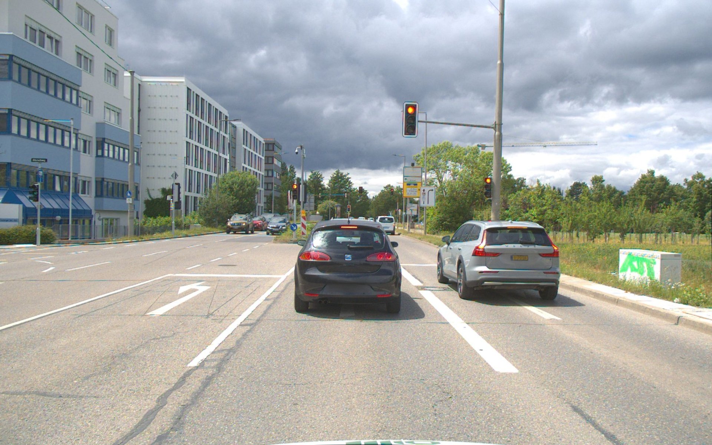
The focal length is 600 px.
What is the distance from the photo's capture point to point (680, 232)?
252 ft

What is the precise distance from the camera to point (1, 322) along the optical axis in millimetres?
8592

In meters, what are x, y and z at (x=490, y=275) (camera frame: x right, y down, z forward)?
(2.30, 0.97, 10.74)

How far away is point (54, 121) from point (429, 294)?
4546cm

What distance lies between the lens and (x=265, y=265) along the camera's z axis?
60.9 ft

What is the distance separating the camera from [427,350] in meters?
7.04

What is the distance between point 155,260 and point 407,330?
14874 millimetres

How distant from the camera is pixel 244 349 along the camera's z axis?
6973mm

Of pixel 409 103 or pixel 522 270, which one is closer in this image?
pixel 522 270

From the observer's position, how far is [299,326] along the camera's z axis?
8340 millimetres

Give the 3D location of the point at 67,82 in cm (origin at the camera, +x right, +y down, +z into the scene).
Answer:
(-2466, -1089, 5011)

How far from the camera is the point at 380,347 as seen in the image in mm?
7134

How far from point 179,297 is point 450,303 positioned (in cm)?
500

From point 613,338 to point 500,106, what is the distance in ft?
62.2

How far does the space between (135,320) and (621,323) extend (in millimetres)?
7212

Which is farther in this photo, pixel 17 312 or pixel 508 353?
pixel 17 312

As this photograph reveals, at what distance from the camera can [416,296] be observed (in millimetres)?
11860

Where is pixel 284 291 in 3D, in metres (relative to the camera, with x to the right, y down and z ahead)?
(-1.58, 1.42, 12.33)

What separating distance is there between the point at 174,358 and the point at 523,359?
380 cm

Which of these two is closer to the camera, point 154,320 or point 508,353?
point 508,353

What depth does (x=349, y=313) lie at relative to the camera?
9.58 metres

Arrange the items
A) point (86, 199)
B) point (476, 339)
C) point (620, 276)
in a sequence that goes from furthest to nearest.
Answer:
point (86, 199) → point (620, 276) → point (476, 339)

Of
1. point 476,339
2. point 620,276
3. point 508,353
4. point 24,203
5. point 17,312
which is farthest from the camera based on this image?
point 24,203
